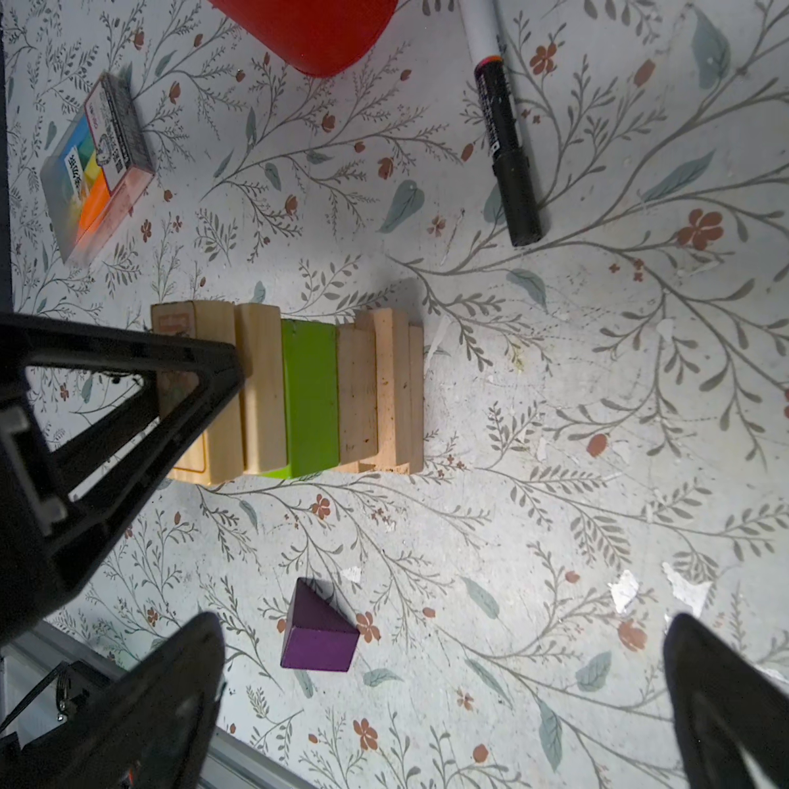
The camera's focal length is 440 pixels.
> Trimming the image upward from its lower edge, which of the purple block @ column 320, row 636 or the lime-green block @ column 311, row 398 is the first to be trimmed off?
the purple block
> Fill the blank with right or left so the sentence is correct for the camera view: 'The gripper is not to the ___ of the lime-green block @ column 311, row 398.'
left
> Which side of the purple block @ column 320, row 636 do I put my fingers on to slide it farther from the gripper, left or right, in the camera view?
right
